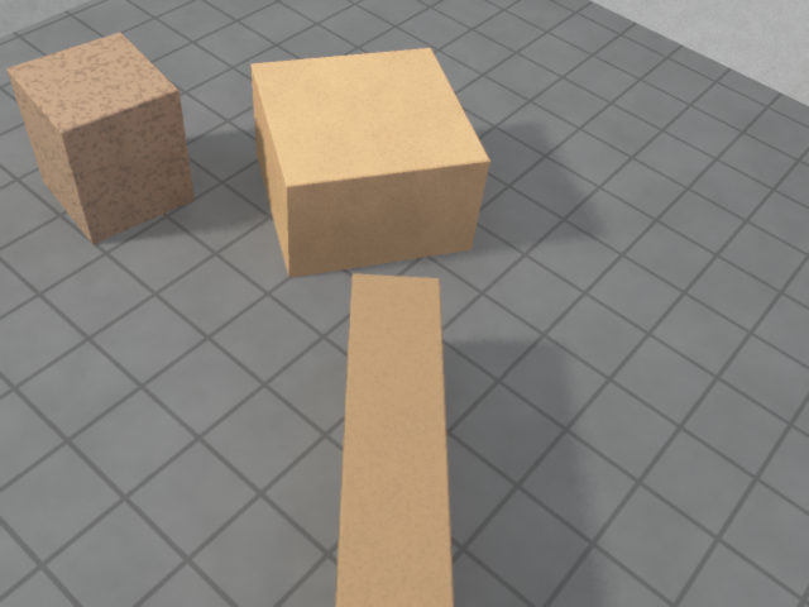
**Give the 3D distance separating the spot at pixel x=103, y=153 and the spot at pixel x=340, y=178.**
~5.8 in

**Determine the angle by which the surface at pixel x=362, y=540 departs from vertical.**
~90°

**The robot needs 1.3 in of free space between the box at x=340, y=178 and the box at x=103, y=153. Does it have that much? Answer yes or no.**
yes

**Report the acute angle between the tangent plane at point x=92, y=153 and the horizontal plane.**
~90°

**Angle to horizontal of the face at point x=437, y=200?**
~90°

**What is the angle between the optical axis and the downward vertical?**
~40°

